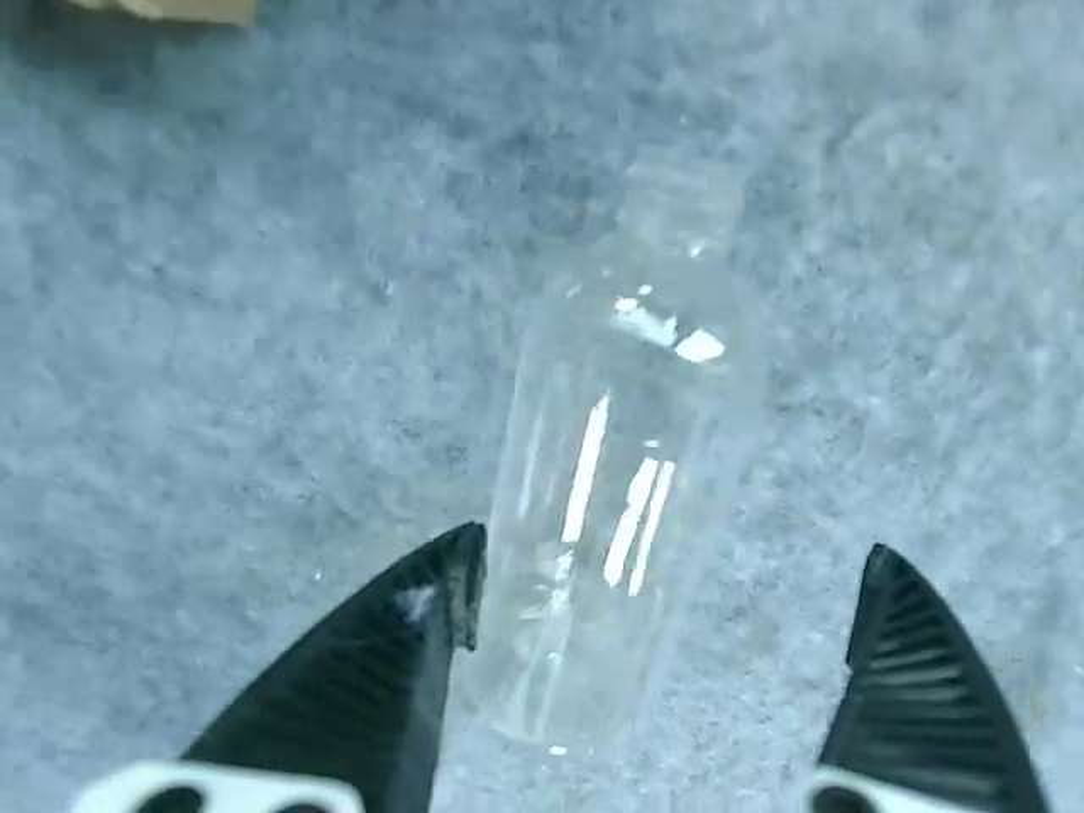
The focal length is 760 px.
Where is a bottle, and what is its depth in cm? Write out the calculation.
Position in the image: (641, 363)
Endpoints: (509, 429), (733, 485)
Apparent size = sqrt((733 - 509)^2 + (485 - 429)^2) = 231 px
Actual size: about 5.0 cm
Distance = focal length * actual size / apparent size = 760 * 5.0 / 231 = 16.5 cm
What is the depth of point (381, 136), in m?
0.14
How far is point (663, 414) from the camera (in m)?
0.16
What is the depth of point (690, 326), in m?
0.15
